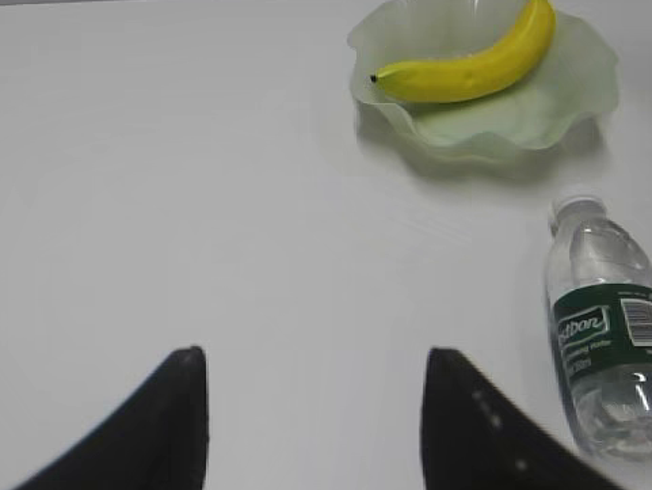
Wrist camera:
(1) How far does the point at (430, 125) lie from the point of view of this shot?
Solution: 55.1 centimeters
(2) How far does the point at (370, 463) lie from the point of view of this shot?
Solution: 36.1 centimeters
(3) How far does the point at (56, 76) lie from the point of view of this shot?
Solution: 58.3 centimeters
